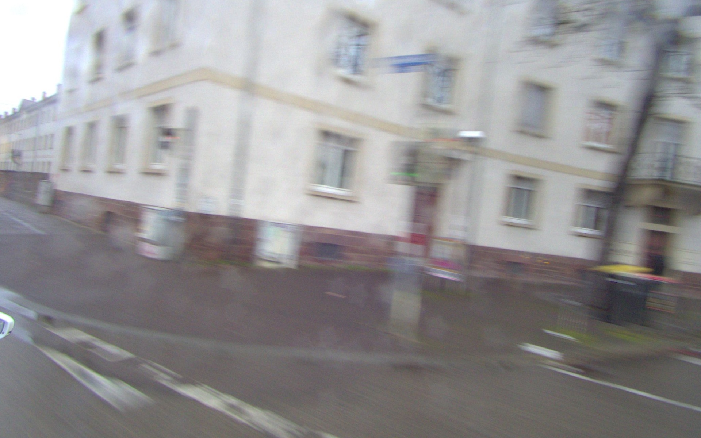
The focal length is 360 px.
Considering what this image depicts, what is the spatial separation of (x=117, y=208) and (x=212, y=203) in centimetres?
445

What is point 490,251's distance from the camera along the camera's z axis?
11.8 metres

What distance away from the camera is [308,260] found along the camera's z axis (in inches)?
367

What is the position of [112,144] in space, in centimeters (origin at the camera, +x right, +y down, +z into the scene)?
(-742, -251, 1115)

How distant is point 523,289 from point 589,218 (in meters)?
5.14

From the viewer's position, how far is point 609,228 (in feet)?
28.6

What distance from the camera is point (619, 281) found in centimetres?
742

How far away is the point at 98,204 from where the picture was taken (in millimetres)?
11434

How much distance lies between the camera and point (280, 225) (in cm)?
851

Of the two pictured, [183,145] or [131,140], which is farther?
[131,140]

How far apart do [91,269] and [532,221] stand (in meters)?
12.6

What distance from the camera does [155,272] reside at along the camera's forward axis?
22.7 ft

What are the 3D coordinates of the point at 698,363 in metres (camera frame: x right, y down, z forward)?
(5.82, 2.17, 6.05)

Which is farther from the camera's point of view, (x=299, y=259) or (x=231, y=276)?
(x=299, y=259)

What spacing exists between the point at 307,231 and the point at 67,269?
4895 mm

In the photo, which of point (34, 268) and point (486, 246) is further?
point (486, 246)

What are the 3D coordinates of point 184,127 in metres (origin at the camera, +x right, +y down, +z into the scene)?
(-3.82, -2.22, 8.22)

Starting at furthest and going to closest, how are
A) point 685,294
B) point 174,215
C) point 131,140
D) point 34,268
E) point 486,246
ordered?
point 685,294 → point 486,246 → point 131,140 → point 174,215 → point 34,268

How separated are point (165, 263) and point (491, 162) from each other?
9818 millimetres

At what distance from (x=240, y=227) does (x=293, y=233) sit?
1240 millimetres

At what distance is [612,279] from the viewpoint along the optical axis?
7.59 metres

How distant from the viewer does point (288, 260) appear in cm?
869

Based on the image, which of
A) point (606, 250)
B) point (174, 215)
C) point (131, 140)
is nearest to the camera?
point (174, 215)
